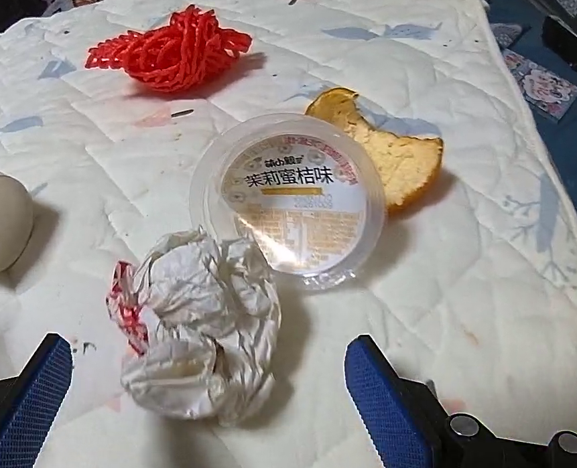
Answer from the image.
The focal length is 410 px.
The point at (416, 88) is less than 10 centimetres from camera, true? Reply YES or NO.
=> NO
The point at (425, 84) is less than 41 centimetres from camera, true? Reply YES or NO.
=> YES
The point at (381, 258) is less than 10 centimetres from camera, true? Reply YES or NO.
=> NO
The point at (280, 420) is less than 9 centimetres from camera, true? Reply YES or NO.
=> NO
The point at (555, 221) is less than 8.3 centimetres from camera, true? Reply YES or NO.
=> NO
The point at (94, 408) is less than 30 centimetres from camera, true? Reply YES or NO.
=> YES
